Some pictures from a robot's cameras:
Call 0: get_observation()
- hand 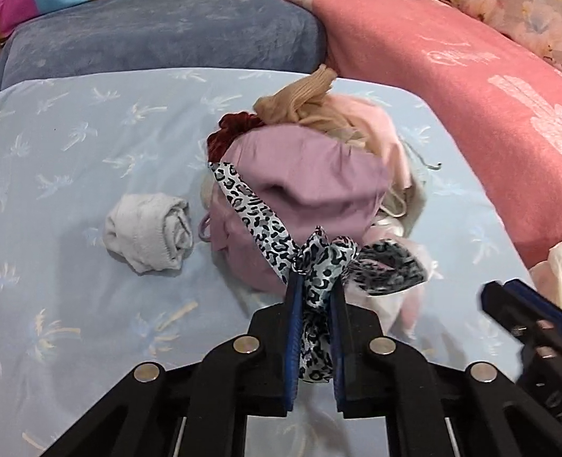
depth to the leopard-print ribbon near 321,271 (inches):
4.2
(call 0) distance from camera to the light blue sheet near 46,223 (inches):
9.4
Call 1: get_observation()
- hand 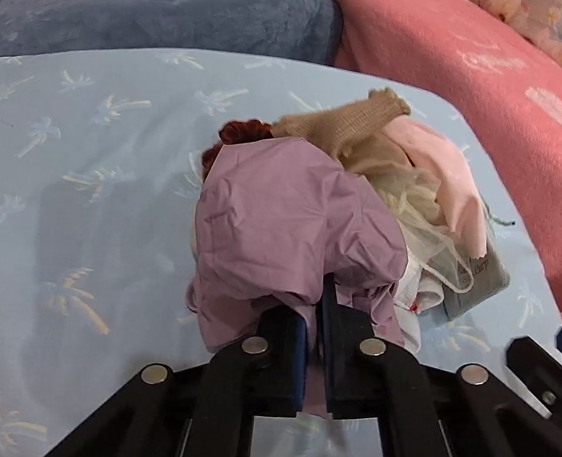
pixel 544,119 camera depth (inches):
13.0
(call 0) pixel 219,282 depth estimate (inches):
9.2
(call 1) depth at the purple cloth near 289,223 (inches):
4.1
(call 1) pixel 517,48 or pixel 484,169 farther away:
pixel 517,48
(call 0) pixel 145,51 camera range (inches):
18.9
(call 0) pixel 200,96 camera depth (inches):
14.4
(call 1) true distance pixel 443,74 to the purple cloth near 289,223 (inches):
17.8
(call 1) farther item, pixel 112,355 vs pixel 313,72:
pixel 313,72
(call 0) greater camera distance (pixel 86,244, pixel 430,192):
pixel 430,192
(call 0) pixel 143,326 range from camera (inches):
8.1
